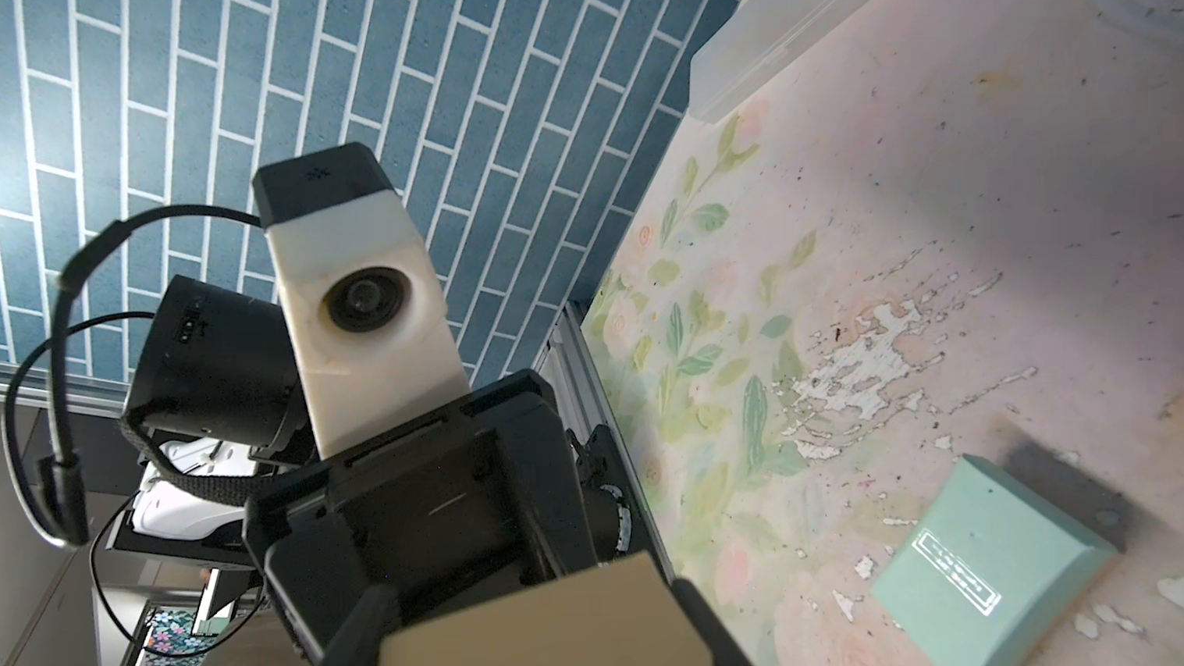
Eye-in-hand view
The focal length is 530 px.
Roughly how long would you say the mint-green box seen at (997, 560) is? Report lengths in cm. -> About 7.9 cm.
